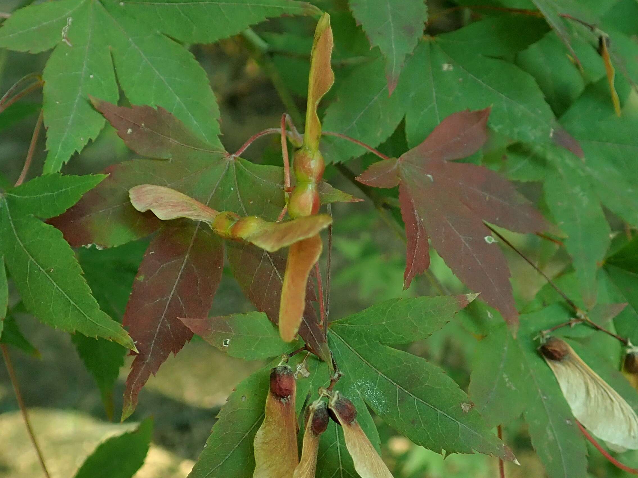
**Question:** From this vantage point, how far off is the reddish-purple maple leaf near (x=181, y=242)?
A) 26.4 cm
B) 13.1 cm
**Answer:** B

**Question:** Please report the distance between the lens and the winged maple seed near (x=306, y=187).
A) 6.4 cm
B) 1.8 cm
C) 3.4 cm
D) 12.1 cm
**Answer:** D

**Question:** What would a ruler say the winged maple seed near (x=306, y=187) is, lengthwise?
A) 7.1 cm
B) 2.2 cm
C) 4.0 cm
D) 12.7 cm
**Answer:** C

